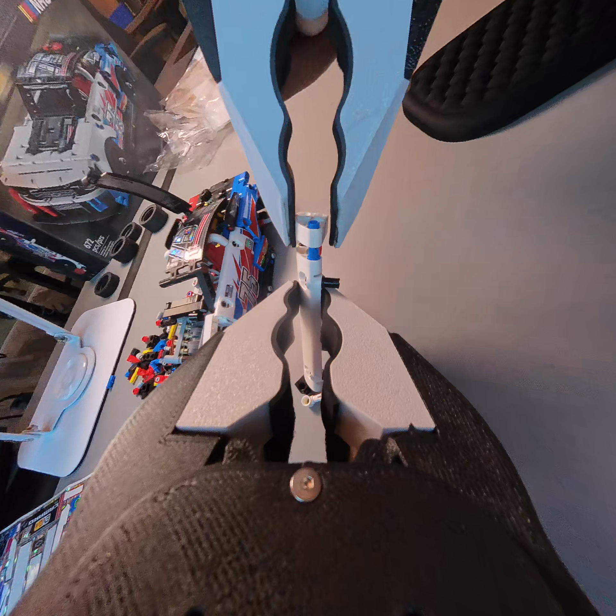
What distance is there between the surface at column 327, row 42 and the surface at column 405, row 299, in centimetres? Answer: 15.7 cm.
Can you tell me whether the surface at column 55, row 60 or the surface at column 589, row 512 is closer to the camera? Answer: The surface at column 589, row 512.
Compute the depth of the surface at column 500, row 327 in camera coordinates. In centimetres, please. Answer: 16.0 cm.
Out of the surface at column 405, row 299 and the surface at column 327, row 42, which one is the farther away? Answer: The surface at column 405, row 299.
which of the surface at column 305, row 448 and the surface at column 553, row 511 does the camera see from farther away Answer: The surface at column 305, row 448.
